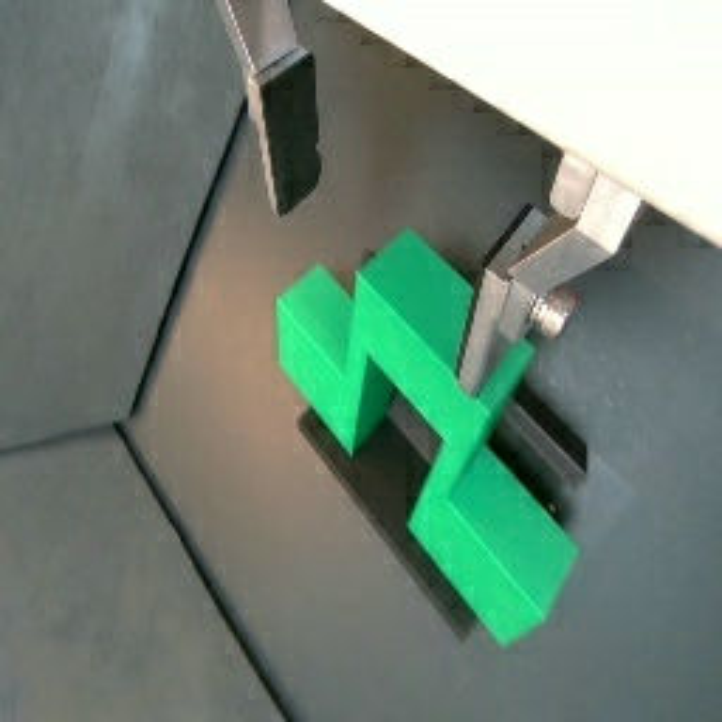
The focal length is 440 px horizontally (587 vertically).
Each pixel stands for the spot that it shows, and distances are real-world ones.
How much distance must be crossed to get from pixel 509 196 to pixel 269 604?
0.836ft

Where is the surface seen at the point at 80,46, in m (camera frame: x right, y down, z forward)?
(-0.172, -0.148, 0.274)

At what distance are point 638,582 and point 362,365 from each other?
15.2 centimetres

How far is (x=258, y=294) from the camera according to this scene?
12.08 inches

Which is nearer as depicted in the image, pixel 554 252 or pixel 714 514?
pixel 554 252

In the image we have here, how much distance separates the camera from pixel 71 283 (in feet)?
1.07

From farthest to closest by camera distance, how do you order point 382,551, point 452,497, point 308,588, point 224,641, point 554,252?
1. point 224,641
2. point 308,588
3. point 382,551
4. point 452,497
5. point 554,252

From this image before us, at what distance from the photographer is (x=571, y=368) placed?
0.21 meters

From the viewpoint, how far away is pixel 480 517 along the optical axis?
0.607 ft

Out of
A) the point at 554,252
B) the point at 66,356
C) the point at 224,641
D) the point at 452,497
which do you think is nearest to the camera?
the point at 554,252

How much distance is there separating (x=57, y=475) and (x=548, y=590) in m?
0.37

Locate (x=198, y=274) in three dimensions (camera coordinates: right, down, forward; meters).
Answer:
(-0.117, -0.049, 0.333)

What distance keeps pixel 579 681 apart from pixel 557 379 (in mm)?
114

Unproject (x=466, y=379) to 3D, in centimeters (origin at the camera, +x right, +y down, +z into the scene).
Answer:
(3.3, 0.4, 12.8)

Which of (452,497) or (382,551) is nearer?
(452,497)

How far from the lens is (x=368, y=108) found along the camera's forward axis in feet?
0.86

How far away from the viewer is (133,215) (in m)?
0.31

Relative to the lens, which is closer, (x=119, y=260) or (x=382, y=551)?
(x=382, y=551)

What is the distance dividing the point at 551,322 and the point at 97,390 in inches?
14.30

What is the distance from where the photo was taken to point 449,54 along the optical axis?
0.07m

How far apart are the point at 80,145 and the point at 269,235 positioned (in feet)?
0.44

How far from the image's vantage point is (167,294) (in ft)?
1.11

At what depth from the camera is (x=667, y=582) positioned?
19.9cm
